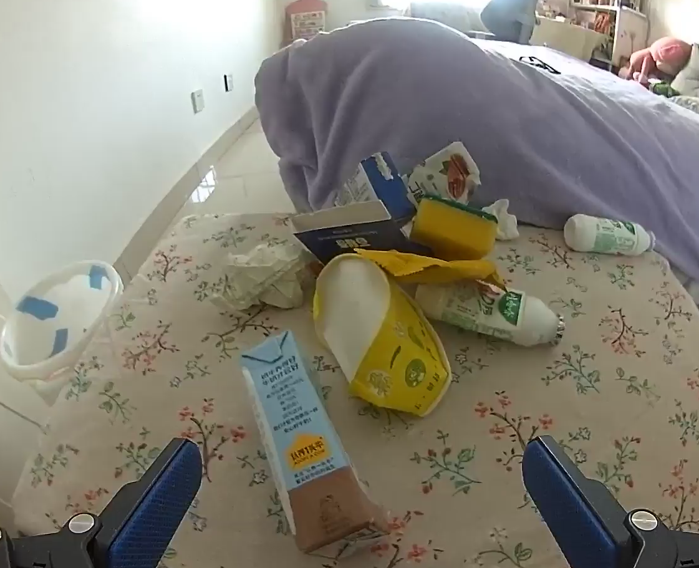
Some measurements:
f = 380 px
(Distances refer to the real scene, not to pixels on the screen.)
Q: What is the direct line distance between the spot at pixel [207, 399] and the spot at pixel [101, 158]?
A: 85.0 cm
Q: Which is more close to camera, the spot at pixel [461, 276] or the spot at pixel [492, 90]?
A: The spot at pixel [461, 276]
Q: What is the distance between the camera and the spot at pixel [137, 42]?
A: 85.0 cm
